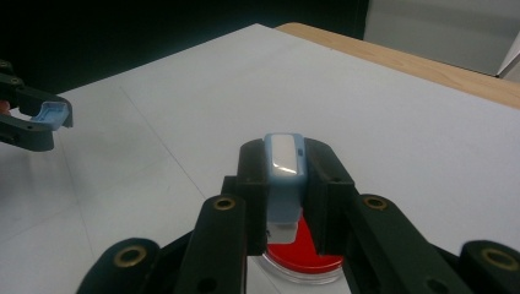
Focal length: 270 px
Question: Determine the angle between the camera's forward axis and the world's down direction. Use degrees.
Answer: 48

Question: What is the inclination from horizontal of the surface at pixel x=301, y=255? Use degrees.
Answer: 8

